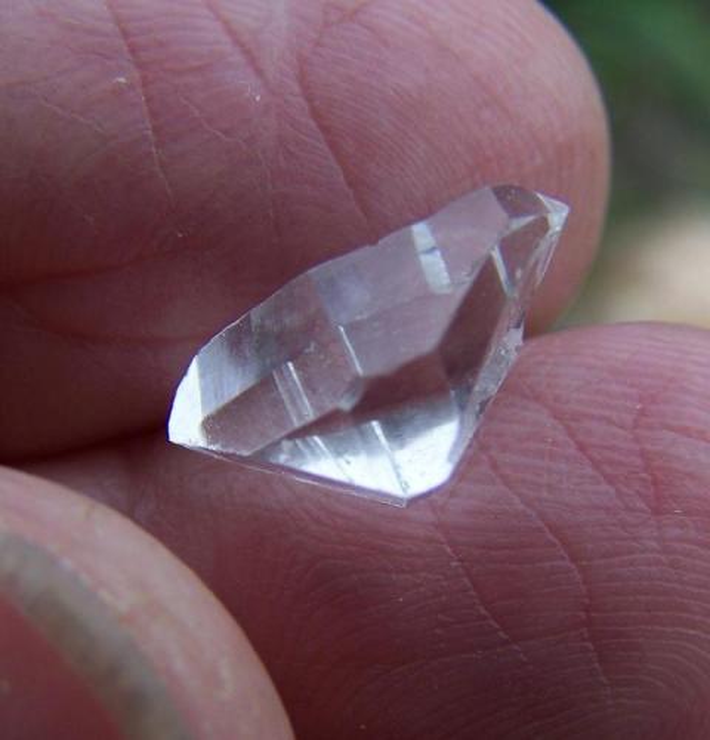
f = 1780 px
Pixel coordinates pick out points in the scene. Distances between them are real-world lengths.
[INFO] dist pixel (133, 345) to pixel (135, 594): 2 cm.
[INFO] depth reading for the quartz crystal at (376, 352): 6 cm.
[INFO] distance from camera to pixel (135, 594): 5 cm.
[INFO] sensor-to-pixel (133, 345) distance: 7 cm.
[INFO] pixel (457, 213) distance from viewpoint: 6 cm.
[INFO] depth to pixel (261, 604): 7 cm.
